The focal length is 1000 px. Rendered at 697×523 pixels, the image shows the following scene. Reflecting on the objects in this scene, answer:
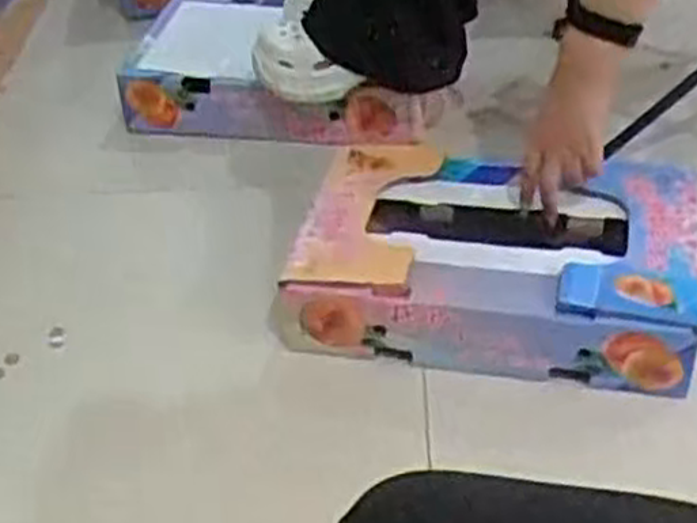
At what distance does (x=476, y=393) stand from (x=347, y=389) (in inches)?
5.03

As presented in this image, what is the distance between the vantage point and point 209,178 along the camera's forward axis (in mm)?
1268

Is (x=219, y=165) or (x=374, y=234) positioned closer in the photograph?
(x=374, y=234)

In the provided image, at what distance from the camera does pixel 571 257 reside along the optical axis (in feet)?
3.154

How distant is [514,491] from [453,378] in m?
0.407

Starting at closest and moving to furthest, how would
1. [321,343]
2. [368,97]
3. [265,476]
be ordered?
1. [265,476]
2. [321,343]
3. [368,97]

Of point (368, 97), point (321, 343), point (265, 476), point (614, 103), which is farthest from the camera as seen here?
point (614, 103)

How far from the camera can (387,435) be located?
963 mm

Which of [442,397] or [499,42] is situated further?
[499,42]

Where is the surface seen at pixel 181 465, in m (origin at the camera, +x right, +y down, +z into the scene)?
(-0.152, 0.186, 0.915)

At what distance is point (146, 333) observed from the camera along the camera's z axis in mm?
1066

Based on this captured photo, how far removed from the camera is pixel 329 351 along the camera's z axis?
3.345 feet

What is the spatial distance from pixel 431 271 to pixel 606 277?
16.7 centimetres

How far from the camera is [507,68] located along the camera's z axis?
136.3cm

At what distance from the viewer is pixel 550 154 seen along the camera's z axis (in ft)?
3.369

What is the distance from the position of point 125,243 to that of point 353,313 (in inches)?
17.10

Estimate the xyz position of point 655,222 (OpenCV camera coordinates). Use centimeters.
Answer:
(30.7, -3.9, 100.1)

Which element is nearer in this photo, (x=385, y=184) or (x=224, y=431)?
(x=224, y=431)

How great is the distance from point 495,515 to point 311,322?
17.20 inches

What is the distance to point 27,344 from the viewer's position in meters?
1.061

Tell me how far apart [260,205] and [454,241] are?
14.03 inches

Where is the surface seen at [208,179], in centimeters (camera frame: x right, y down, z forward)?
(-17.7, -10.3, 126.7)

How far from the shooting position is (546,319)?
0.933m
